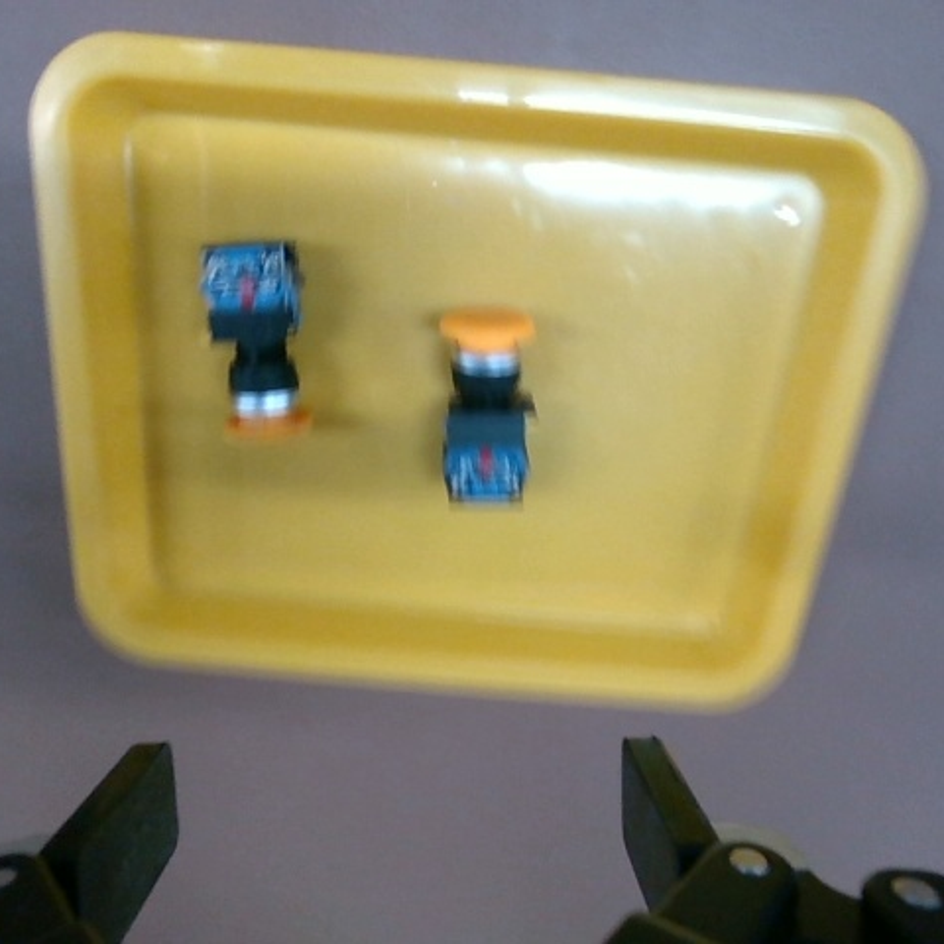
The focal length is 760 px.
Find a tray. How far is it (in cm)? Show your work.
Location: (681, 394)
Edge pixels: (50, 340), (863, 413)
Size in the image = sqrt((863 - 50)**2 + (413 - 340)**2) = 816 px
Physical size ~ 33.2 cm
Depth = focal length * physical size / size in the image = 760 * 33.2 / 816 = 30.9 cm
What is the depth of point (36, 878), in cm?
10.4
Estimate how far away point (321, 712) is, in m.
0.401
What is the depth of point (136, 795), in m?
0.132
